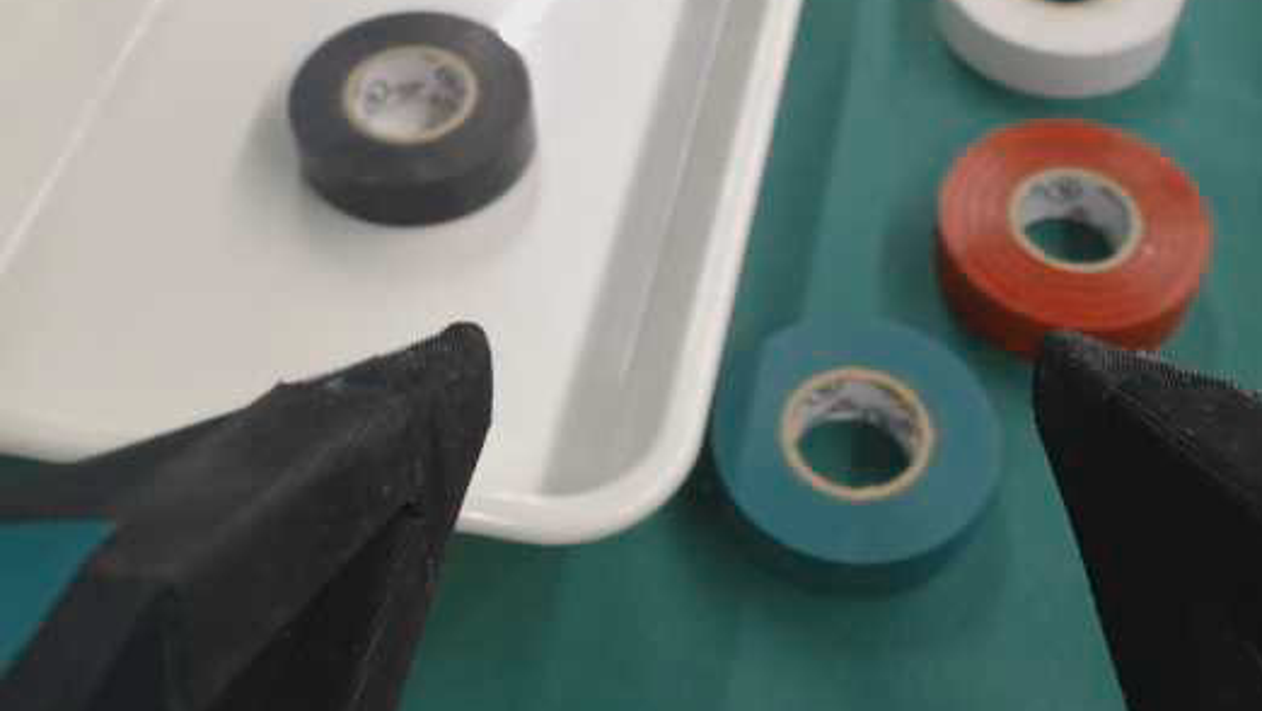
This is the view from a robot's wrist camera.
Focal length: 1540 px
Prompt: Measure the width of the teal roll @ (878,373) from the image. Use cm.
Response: 6.8 centimetres.

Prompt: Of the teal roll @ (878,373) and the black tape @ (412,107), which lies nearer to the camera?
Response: The teal roll.

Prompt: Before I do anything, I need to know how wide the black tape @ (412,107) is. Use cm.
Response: 6.3 centimetres.

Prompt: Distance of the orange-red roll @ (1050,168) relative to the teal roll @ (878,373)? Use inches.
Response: 3.4 inches.

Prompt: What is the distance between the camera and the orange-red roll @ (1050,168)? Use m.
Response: 0.424 metres.

